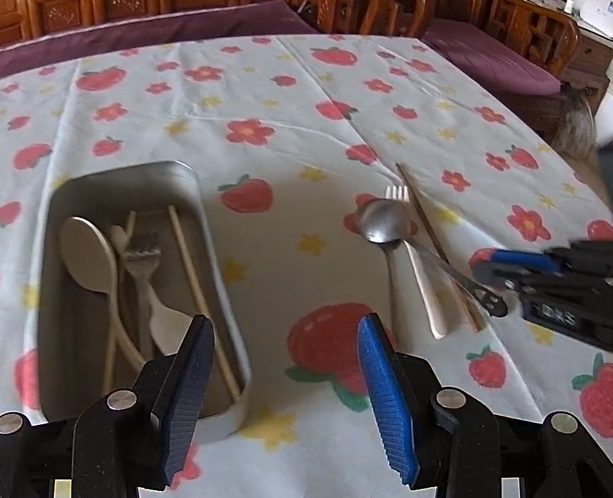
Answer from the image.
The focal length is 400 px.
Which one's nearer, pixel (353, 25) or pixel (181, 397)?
pixel (181, 397)
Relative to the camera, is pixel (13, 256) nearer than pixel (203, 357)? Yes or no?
no
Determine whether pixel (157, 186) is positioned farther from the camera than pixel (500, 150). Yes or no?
no
